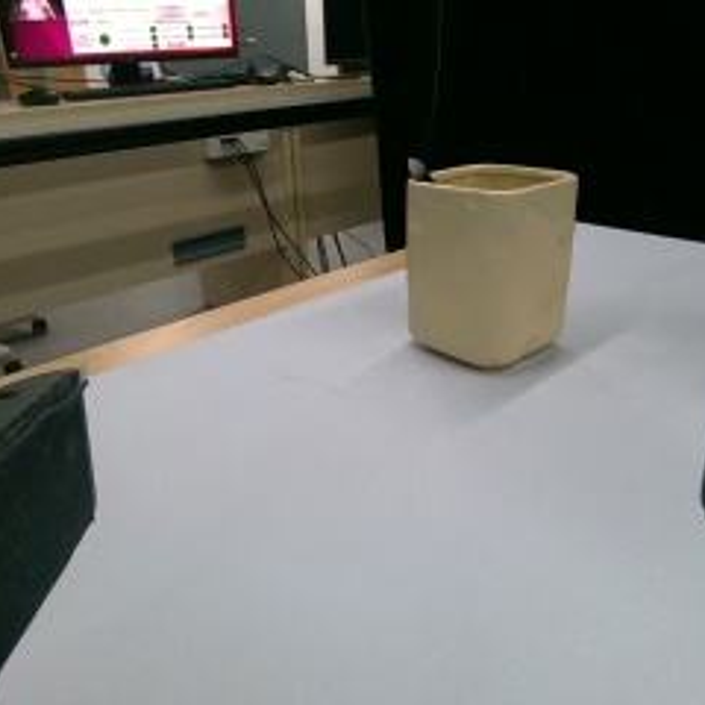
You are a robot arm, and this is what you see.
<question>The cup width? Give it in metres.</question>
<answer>The true width of the cup is 0.098 meters.</answer>
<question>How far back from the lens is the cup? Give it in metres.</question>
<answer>Seen from the camera, the cup lies at a depth of 0.349 meters.</answer>
